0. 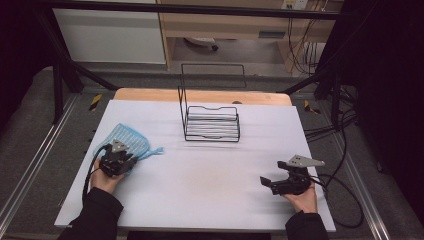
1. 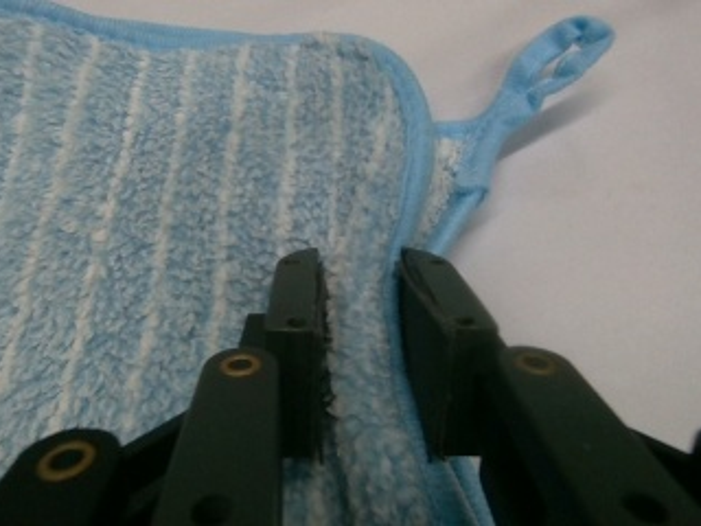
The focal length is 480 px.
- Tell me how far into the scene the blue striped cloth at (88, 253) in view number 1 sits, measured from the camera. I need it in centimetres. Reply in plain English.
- That's 9.6cm.
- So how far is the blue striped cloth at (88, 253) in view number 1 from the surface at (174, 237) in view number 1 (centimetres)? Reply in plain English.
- roughly 1.9cm
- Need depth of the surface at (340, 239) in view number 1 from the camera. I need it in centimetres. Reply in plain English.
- It's about 9.6cm away.
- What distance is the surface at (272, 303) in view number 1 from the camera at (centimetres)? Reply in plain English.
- 7.7cm from the camera.
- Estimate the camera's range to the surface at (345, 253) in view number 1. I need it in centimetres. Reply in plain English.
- Estimated at 9.5cm.
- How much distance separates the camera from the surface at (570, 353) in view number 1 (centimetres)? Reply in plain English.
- That's 11.4cm.
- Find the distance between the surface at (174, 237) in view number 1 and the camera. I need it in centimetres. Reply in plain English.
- It's about 9.7cm away.
